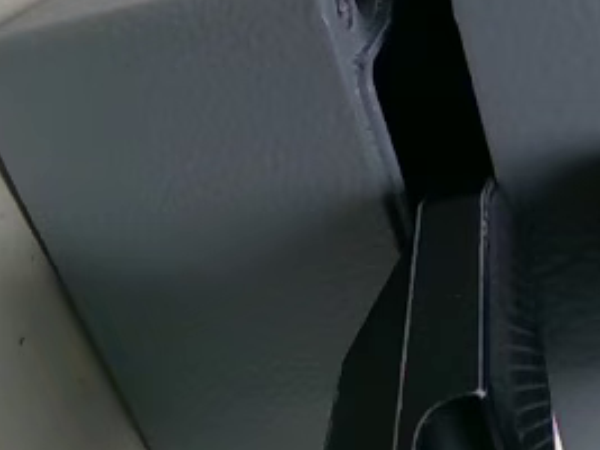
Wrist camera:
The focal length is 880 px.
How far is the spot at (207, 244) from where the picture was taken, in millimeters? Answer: 100 millimeters
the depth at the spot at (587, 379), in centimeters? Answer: 9.6 centimeters
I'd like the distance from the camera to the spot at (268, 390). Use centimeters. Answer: 10.9 centimeters
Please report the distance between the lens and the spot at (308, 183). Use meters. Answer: 0.092 meters
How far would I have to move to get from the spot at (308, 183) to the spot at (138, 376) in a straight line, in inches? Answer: 1.4 inches
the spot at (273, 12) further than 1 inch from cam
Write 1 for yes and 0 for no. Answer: 1
